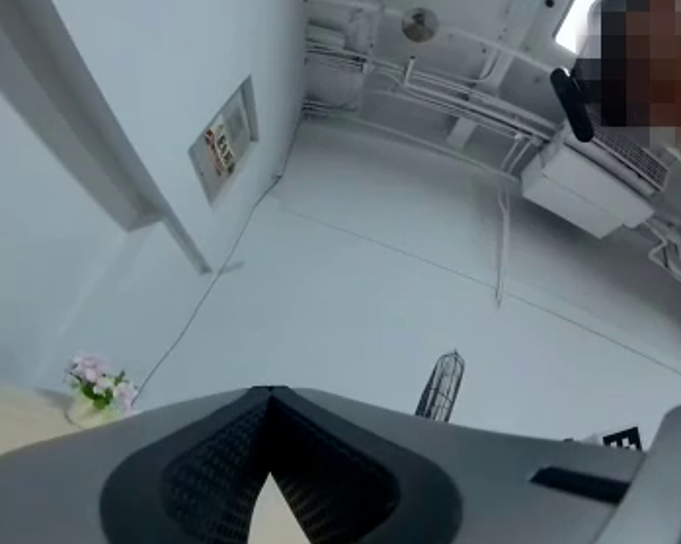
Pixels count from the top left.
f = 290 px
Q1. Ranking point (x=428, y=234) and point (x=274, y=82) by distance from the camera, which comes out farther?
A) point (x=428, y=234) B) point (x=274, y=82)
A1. A)

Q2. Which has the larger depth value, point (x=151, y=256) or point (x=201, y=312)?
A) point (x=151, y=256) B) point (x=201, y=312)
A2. B)

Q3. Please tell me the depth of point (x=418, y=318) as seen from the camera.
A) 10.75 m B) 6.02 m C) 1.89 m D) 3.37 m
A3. C)

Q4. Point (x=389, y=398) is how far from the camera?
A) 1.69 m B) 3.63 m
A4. A)

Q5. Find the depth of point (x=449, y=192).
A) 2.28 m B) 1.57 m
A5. A)

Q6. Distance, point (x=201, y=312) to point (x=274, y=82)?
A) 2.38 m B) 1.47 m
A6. B)

